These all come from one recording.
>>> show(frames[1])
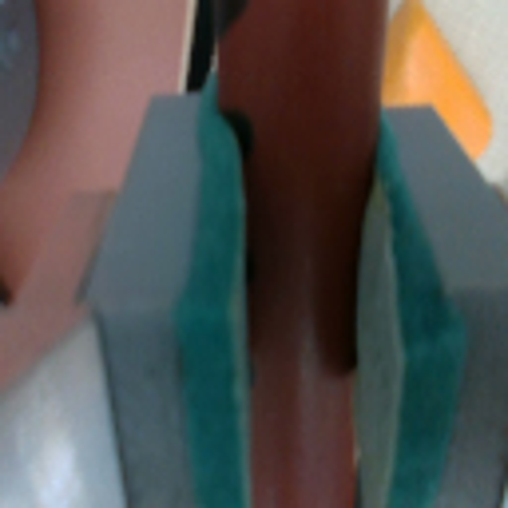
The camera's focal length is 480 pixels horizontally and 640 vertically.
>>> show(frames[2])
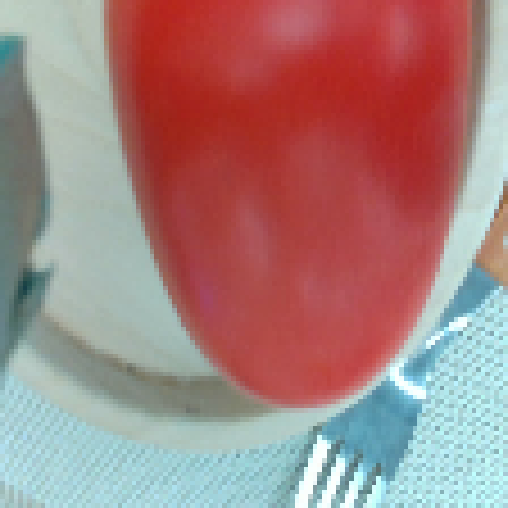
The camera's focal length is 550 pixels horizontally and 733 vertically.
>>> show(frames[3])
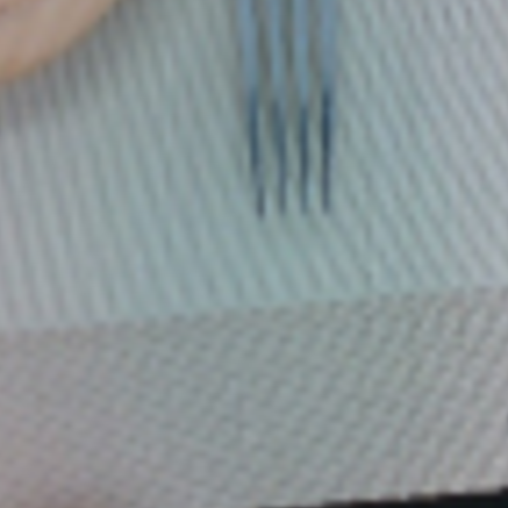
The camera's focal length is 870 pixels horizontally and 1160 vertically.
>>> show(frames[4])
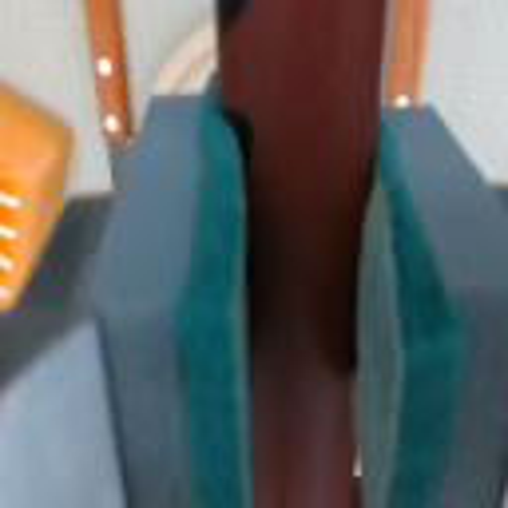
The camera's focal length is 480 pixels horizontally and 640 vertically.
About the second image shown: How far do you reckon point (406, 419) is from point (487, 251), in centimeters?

around 4.2 cm

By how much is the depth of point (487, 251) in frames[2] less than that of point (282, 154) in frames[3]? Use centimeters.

9.4 cm

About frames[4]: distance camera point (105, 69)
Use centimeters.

around 23.4 cm

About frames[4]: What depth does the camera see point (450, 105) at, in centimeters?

around 22.1 cm

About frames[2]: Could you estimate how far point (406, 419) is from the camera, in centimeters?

around 13.8 cm

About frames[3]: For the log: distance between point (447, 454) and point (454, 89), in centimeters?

around 6.8 cm

